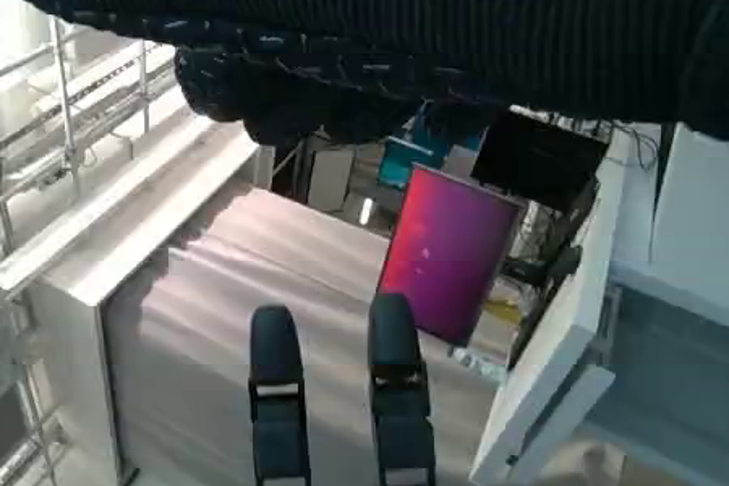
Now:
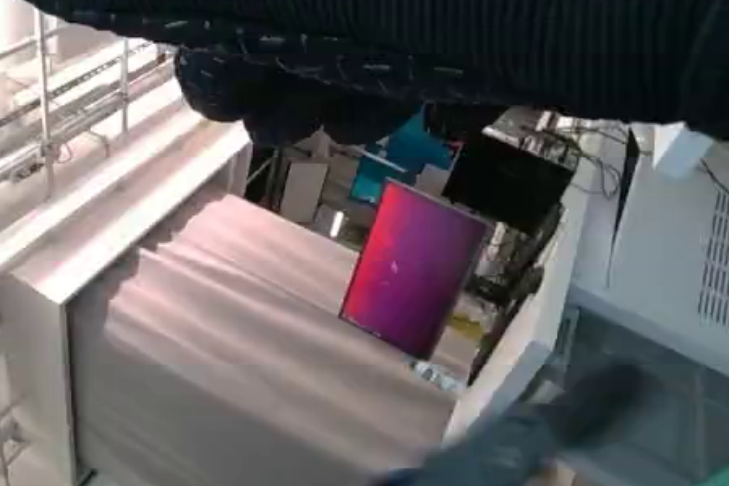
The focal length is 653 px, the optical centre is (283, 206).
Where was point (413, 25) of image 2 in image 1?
on the gripper
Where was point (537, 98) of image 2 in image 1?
on the gripper
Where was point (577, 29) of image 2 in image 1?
on the gripper
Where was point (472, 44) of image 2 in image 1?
on the gripper
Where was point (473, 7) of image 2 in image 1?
on the gripper
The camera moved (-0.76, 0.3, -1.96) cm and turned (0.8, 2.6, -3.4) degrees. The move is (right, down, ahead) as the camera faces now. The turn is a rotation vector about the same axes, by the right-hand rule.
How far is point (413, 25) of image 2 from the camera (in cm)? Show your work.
In image 1: it moves with the camera, so can't triangulate
Depth ~ 7.0 cm
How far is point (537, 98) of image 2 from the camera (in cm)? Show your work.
In image 1: it moves with the camera, so can't triangulate
Depth ~ 7.0 cm
